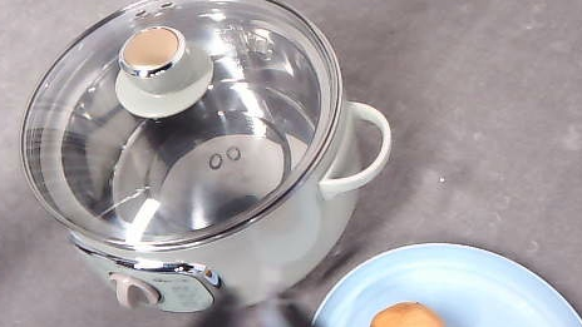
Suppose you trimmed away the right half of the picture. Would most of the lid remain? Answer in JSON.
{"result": "yes"}
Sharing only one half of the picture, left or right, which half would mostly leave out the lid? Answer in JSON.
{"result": "right"}
